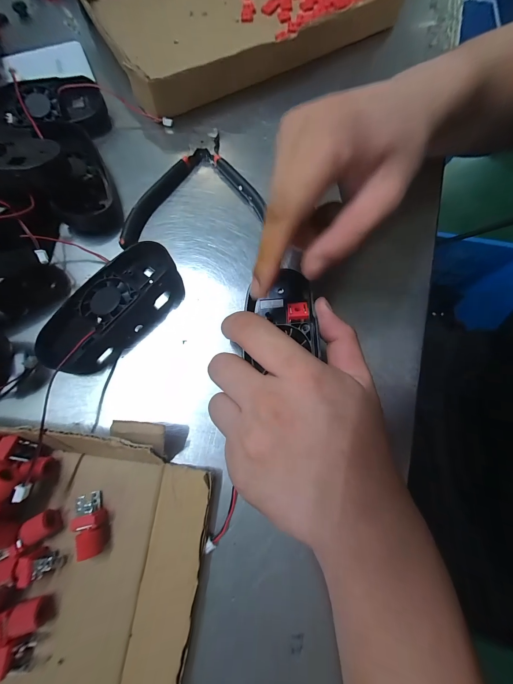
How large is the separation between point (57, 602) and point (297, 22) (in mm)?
564

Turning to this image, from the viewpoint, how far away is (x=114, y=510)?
0.569 feet

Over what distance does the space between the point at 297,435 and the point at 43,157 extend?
263mm

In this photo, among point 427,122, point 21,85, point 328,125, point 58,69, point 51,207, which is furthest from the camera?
point 58,69

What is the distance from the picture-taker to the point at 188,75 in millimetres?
245

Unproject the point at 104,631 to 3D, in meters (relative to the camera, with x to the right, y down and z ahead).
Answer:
(-0.087, 0.166, 0.154)

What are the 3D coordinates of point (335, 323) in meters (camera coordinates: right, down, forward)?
(0.049, -0.011, 0.166)

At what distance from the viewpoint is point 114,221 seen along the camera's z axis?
0.241m

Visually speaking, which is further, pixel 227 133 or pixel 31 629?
pixel 227 133

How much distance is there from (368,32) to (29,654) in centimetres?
59.5

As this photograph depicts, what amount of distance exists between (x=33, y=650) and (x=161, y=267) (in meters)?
0.244

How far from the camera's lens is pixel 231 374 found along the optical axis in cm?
15.4

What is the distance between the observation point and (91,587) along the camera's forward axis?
0.162m

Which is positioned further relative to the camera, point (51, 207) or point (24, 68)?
point (24, 68)

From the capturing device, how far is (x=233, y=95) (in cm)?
27.9

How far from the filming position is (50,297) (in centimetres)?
23.0

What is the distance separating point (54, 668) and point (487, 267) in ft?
3.939

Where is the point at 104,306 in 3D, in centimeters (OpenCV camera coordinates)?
(-11.1, -2.6, 19.4)

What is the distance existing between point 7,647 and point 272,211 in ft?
0.887

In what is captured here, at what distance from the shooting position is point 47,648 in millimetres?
152

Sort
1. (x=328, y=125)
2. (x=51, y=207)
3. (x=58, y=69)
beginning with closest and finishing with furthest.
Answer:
(x=328, y=125) → (x=51, y=207) → (x=58, y=69)

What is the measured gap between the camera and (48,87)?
0.253 meters

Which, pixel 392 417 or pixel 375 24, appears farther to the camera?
pixel 375 24
